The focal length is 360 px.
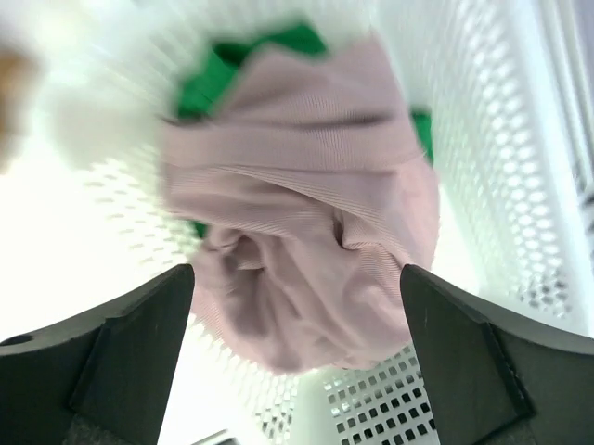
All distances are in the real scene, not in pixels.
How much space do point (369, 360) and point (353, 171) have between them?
0.146m

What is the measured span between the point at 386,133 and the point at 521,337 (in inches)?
6.22

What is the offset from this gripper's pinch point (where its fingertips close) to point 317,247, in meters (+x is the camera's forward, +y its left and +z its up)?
(0.063, -0.012, 0.007)

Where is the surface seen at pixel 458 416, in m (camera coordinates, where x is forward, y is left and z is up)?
(0.098, -0.043, -0.052)

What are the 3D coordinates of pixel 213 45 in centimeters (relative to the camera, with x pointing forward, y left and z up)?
(21.4, 5.1, 10.7)

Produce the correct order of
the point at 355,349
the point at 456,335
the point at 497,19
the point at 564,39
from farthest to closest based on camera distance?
the point at 564,39, the point at 355,349, the point at 497,19, the point at 456,335

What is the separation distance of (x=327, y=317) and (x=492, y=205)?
163 millimetres

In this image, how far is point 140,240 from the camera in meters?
0.318

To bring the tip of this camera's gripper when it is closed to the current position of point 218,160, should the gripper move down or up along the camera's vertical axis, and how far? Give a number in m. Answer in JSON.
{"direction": "up", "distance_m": 0.057}

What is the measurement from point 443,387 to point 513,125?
18.3 cm

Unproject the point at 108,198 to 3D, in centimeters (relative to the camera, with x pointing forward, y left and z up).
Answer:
(30.5, 16.3, 2.3)

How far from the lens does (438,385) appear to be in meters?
0.112

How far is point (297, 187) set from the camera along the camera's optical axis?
20.3 cm

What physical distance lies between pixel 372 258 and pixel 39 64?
28.3cm

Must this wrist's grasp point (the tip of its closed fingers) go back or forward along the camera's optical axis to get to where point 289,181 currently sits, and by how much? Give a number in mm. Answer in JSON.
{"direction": "forward", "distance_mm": 53}

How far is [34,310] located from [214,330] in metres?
0.202

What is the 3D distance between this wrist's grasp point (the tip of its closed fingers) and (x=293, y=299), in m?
0.083

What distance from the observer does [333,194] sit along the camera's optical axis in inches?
8.08

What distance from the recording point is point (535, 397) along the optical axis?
6.6 centimetres

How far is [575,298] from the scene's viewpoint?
0.258m

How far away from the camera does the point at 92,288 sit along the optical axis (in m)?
0.326

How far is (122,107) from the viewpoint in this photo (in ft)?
0.933

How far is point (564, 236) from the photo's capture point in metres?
0.236

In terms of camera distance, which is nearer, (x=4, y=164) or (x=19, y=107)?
(x=19, y=107)

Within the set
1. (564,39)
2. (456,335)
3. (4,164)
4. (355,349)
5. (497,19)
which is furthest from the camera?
(564,39)

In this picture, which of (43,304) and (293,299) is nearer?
(293,299)

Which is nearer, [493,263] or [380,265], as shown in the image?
[380,265]
